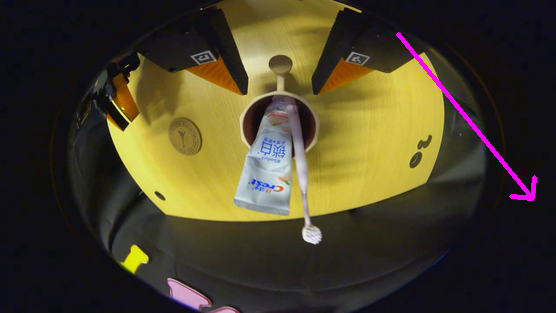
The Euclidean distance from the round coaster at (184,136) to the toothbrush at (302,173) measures 24.5 cm.
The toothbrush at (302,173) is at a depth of 11.8 cm.
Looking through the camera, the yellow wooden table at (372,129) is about 20.2 cm away.
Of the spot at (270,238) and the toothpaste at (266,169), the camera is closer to the toothpaste at (266,169).
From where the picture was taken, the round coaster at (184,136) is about 23.2 cm away.
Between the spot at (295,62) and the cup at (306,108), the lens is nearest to the cup at (306,108).
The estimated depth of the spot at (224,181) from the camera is 28.0 cm.
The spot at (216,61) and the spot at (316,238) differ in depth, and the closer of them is the spot at (216,61).
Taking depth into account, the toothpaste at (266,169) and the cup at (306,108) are 7.0 cm apart.
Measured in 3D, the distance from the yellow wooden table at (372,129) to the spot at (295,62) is 18.0 cm.
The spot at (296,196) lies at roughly 29.4 cm from the camera.
